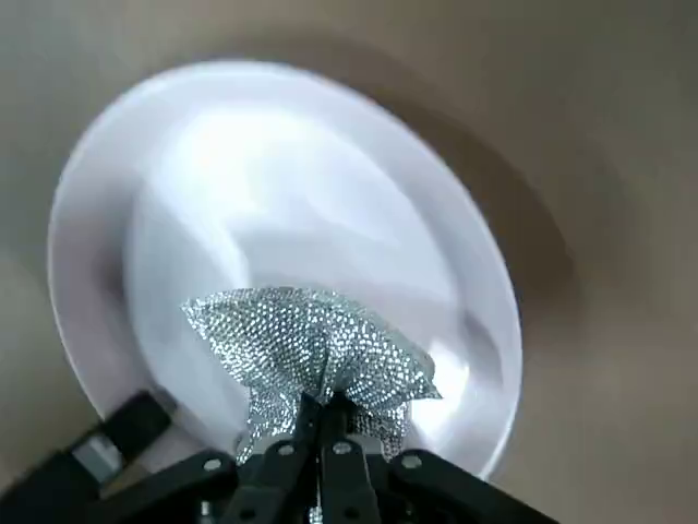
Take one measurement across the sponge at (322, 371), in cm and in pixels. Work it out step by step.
Real size ≈ 7.6 cm
Endpoints: (228, 373), (434, 370)
Size in pixels = √((434 − 228)² + (373 − 370)²) = 206 px
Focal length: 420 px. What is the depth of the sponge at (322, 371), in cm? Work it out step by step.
Depth = focal length × real size / size in pixels = 420 × 7.6 / 206 = 15.5 cm
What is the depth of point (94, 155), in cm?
14.4
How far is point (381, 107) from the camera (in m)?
0.13
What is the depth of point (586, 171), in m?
0.12
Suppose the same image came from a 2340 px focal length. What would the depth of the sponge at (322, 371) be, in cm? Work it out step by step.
Depth = focal length × real size / size in pixels = 2340 × 7.6 / 206 = 86.3 cm
